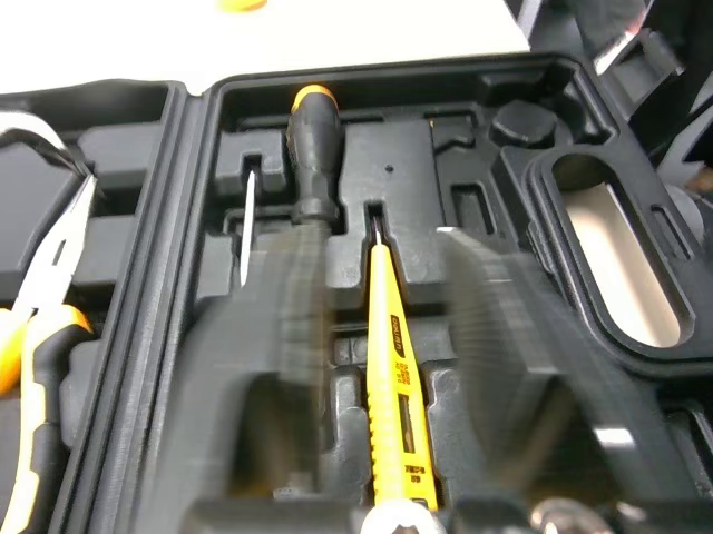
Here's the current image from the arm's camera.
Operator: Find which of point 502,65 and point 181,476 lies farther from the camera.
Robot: Point 502,65.
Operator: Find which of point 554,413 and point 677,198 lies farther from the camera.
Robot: Point 677,198.
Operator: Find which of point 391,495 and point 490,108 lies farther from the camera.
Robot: Point 490,108.
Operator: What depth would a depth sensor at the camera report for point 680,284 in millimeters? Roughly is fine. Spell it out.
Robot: One hundred forty-three millimetres.
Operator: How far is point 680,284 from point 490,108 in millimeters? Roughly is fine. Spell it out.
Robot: One hundred twenty-five millimetres.
